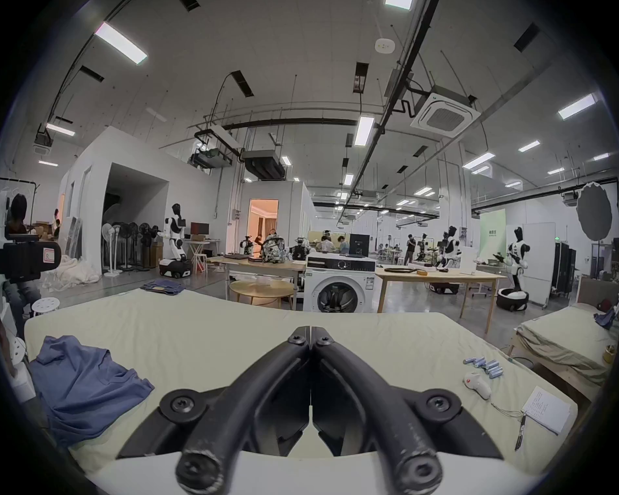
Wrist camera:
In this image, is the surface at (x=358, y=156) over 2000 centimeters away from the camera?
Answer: no
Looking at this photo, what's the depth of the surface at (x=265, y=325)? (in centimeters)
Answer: 82.1 centimeters
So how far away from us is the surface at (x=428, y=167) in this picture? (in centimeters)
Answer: 658.9 centimeters
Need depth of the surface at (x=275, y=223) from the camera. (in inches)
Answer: 261.3 inches
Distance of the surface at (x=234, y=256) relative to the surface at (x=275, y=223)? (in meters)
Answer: 4.884 meters
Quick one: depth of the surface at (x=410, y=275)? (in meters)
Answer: 1.497 meters
